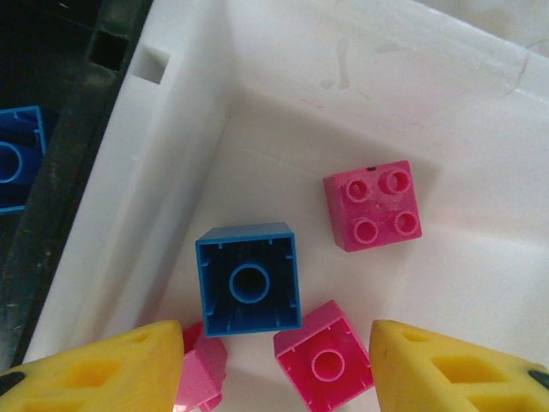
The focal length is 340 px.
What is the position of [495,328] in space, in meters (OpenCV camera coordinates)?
(0.104, 0.056, 0.158)

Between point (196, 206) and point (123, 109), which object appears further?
point (196, 206)

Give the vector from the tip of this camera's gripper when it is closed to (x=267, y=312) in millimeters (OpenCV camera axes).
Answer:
(-3, 0, 22)

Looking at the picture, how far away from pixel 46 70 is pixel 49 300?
0.384ft

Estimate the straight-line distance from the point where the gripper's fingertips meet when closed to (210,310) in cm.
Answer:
2.6

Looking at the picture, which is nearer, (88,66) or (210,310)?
(88,66)

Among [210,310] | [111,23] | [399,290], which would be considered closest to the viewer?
[111,23]

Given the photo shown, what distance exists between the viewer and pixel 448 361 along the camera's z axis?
7.0 cm

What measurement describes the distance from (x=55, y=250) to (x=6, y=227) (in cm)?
10.0

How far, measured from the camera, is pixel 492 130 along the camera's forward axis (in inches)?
3.92

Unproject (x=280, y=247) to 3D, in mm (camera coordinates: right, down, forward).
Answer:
(2, 14, 122)

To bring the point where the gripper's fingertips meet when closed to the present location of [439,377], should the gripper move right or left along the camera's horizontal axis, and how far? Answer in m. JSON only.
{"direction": "right", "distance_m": 0.030}

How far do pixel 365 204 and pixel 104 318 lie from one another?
96 mm

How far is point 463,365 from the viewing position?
0.232 ft

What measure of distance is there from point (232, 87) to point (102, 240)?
3.22 inches

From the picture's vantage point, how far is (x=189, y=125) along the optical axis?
9.4 centimetres

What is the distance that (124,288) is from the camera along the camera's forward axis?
87mm

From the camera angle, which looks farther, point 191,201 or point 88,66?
point 191,201

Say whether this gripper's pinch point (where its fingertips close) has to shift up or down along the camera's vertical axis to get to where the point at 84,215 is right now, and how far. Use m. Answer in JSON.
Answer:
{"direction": "up", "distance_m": 0.034}

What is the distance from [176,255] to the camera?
142 mm

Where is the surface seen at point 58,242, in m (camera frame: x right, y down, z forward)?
(-0.046, 0.007, 0.072)

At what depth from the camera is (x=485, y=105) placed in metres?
0.09

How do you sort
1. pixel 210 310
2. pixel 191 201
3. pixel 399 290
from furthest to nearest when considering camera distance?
pixel 399 290 > pixel 191 201 > pixel 210 310

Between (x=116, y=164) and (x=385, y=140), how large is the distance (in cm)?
11.2

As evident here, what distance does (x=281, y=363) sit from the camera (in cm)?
12.8

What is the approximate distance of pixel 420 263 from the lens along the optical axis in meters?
0.15

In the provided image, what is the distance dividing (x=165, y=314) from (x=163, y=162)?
89 millimetres
